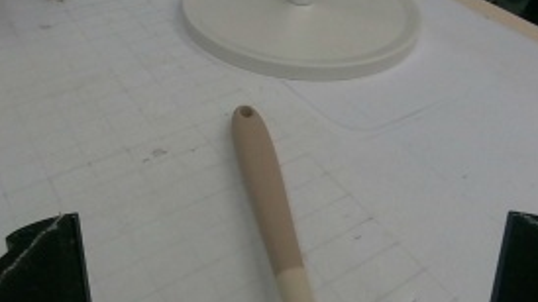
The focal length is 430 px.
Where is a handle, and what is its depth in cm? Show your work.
Pixel: (273, 212)
Edge pixels: (277, 282), (307, 274)
Size in pixels = √((307 − 277)² + (282 − 274)²) = 31 px
Physical size ≈ 1.5 cm
Distance from the camera = focal length × physical size / size in pixels = 430 × 1.5 / 31 = 20.8 cm
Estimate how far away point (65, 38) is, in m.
0.34
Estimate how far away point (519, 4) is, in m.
1.36
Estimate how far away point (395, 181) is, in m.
0.25
